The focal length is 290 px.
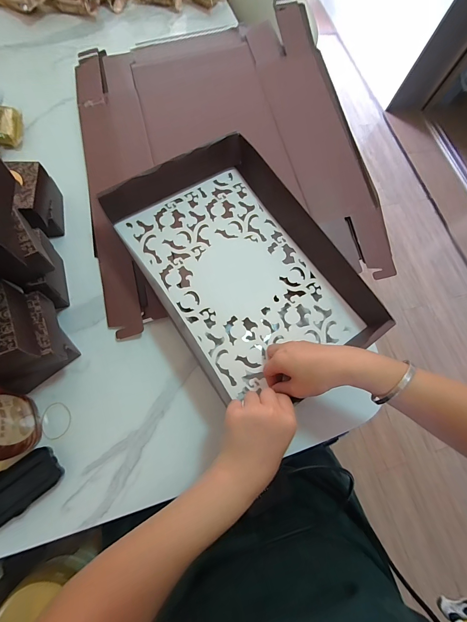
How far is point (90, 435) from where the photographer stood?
1.312ft

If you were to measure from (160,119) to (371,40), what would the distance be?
228.2cm

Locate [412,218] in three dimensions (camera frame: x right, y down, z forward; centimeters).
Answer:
(95.6, -49.4, 153.3)

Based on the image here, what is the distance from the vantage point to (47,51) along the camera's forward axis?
0.635 metres

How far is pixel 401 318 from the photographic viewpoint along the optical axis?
131.4cm

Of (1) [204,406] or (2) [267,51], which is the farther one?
(2) [267,51]

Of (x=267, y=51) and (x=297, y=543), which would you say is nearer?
(x=297, y=543)

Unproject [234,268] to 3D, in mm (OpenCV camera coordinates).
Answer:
(2, -71, 479)

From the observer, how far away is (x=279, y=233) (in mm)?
501

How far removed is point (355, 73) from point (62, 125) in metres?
1.873

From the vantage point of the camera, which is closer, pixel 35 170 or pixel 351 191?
pixel 35 170

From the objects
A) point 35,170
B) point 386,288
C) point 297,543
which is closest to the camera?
point 297,543

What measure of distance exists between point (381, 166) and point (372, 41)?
1.071m

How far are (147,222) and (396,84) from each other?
2113 millimetres

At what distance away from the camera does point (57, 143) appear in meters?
0.547

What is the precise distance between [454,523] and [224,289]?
1.324 meters

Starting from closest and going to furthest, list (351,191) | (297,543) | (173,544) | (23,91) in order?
(173,544), (297,543), (351,191), (23,91)

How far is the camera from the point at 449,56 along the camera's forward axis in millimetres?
1649

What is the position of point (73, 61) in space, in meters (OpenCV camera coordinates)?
(-0.346, -0.541, 0.624)

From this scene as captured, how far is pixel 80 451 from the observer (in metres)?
0.390

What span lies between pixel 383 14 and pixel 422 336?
2051 mm

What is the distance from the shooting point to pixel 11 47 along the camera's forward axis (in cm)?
63.7

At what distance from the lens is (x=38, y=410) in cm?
40.3
